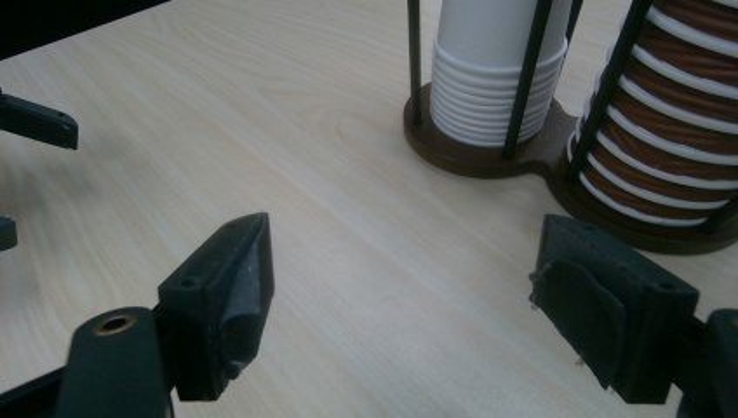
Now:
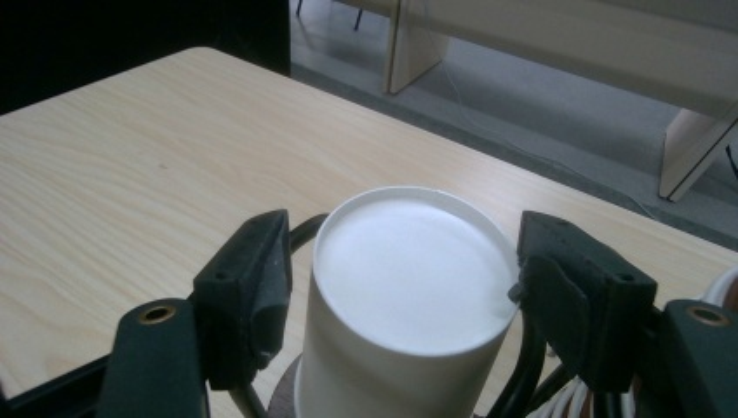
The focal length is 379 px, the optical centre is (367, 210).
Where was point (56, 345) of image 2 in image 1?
[264, 85]
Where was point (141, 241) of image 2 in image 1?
[311, 41]
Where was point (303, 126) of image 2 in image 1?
out of view
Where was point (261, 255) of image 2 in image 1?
on the gripper
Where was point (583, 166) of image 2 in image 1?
out of view
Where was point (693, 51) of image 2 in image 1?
out of view
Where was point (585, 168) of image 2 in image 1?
out of view
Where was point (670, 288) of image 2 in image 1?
out of view
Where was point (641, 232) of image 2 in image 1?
out of view
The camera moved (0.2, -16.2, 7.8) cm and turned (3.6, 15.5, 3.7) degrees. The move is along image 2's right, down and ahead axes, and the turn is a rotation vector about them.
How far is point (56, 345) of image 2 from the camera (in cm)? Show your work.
Match in image 1: (264, 85)
Lens distortion: small
With the camera's turn undone = (264, 85) rotated by (-3.6, -15.5, -3.7) degrees = (137, 108)
Parallax in y = 108 − 345 = -237 px
Pixels from centre = 108 − 210 = -102 px
Depth = (focal length × move down − pixels from centre × move ahead) ÷ parallax = (379 × (-16.2) − (-102) × 7.8) ÷ (-237) = (-6139.8 − (-795.6)) ÷ (-237) = -5344.2 ÷ (-237) = 22.5 cm
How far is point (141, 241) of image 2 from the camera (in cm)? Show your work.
Match in image 1: (311, 41)
Lens distortion: small
With the camera's turn undone = (311, 41) rotated by (-3.6, -15.5, -3.7) degrees = (191, 64)
Parallax in y = 64 − 241 = -177 px
Pixels from centre = 64 − 210 = -146 px
Depth = (focal length × move down − pixels from centre × move ahead) ÷ parallax = (379 × (-16.2) − (-146) × 7.8) ÷ (-177) = (-6139.8 − (-1138.8)) ÷ (-177) = -5001 ÷ (-177) = 28.3 cm
